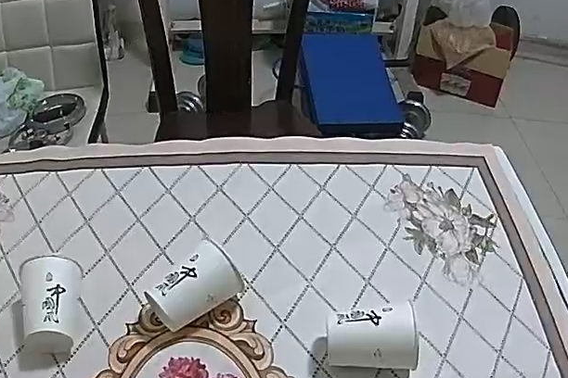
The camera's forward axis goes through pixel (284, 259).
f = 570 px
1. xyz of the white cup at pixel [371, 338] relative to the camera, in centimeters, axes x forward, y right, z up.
(55.5, 8.8, -7.0)
